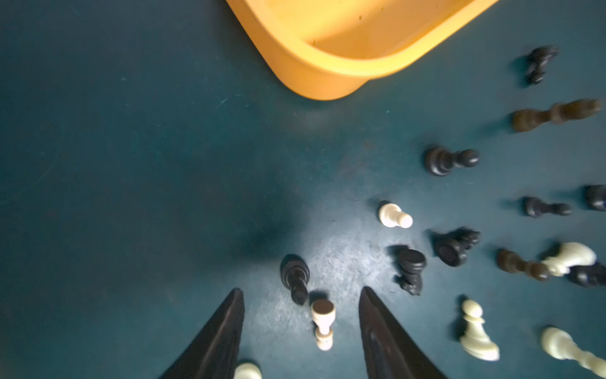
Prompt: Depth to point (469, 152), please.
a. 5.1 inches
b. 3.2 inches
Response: a.

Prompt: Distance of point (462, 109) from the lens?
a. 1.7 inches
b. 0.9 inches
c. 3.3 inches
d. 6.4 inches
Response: d.

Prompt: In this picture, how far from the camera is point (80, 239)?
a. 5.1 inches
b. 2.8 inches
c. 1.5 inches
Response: a.

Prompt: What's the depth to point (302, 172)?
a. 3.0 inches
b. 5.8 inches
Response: b.

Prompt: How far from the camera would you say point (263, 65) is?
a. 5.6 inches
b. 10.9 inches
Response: a.

